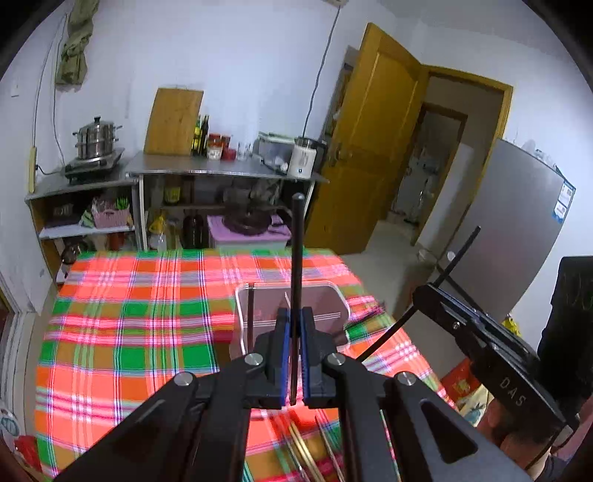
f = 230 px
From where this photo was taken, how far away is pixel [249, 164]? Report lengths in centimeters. 130.8
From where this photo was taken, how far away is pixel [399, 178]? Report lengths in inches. 118.4
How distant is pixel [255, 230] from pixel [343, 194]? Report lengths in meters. 0.725
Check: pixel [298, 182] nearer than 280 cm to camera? Yes
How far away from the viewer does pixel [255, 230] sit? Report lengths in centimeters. 140.1
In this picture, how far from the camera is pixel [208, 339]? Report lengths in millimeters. 344
